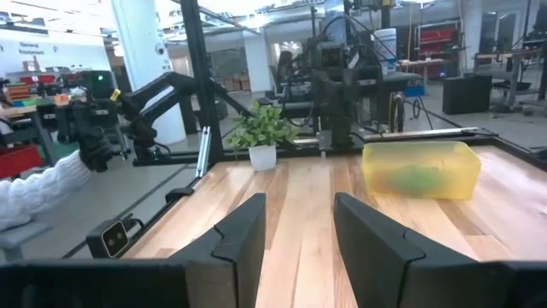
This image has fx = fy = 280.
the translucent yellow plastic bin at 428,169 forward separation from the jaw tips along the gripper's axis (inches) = 13.0
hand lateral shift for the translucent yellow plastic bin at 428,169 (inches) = 9.7 right
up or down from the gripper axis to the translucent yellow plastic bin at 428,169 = down
